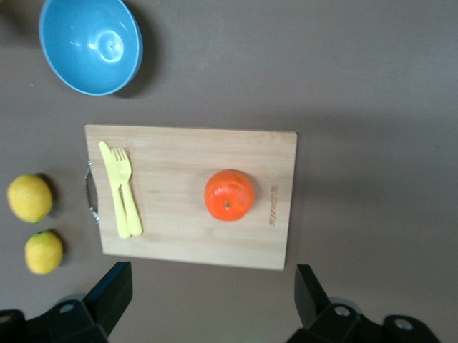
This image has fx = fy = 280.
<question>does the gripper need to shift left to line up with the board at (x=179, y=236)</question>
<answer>Yes.</answer>
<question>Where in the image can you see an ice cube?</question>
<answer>I don't see the ice cube anywhere in the frame.</answer>
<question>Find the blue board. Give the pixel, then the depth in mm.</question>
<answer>I can't answer that: there isn't a blue board in the photo.</answer>
